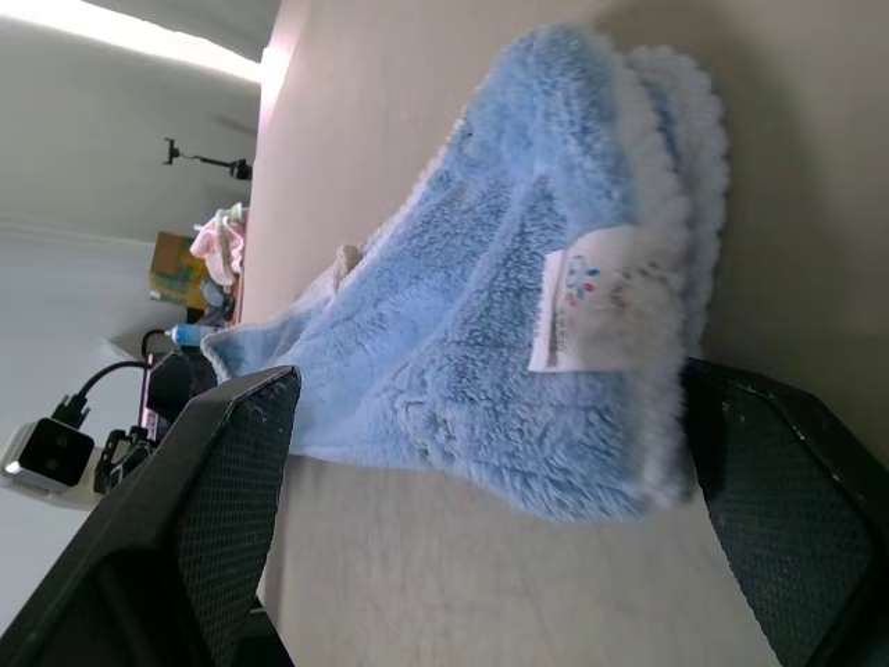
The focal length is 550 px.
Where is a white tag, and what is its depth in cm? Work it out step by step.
Position in the image: (578, 332)
Edge pixels: (579, 370), (583, 236)
Size in pixels = √((583 − 579)² + (370 − 236)²) = 134 px
Real size ≈ 2.2 cm
Distance from the camera = focal length × real size / size in pixels = 550 × 2.2 / 134 = 9.0 cm
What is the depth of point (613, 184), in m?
0.089
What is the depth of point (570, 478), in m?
0.084
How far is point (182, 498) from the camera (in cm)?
6.0
